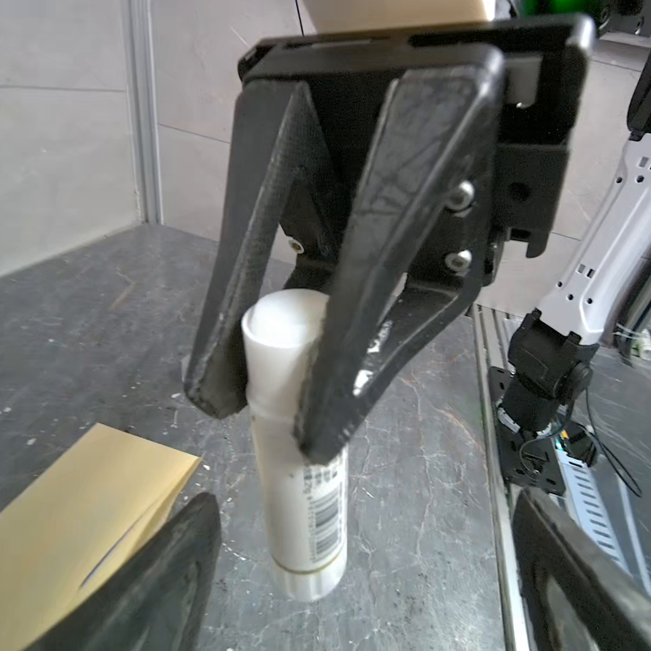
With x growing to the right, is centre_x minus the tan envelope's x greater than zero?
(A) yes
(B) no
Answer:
A
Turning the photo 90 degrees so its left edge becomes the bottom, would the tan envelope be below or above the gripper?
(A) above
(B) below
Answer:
B
